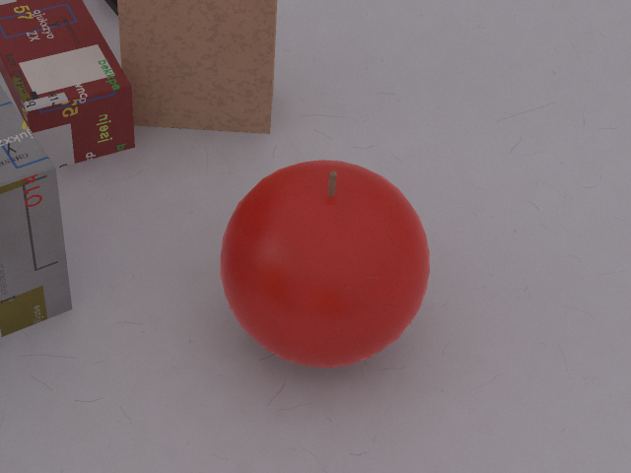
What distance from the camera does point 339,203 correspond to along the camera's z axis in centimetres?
46.5

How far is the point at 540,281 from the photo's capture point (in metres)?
0.543

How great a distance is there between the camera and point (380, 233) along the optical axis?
46.3cm

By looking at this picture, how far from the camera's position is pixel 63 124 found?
556mm

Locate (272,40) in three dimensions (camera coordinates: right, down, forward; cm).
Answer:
(-1.8, -8.3, 55.6)

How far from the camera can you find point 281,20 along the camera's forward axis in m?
0.654

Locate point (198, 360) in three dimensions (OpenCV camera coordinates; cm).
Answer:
(-4.5, 4.7, 50.4)

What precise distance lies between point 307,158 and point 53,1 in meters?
0.135

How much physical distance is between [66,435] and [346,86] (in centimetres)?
22.9

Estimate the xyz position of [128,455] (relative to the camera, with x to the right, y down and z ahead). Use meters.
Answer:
(-0.067, 0.079, 0.473)

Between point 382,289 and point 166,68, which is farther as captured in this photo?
point 166,68

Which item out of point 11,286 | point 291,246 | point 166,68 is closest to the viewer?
point 291,246

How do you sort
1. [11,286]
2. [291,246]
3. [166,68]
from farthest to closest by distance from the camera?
[166,68]
[11,286]
[291,246]

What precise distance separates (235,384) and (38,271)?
0.085 m

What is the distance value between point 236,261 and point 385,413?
82 millimetres

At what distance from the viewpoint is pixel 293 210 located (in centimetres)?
46.4

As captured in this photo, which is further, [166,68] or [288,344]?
[166,68]

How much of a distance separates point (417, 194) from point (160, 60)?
0.411 feet

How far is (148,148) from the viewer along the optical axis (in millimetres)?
584

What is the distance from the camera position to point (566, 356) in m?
0.516

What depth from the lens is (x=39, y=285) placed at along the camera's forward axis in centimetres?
49.8

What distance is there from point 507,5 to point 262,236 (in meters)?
0.268
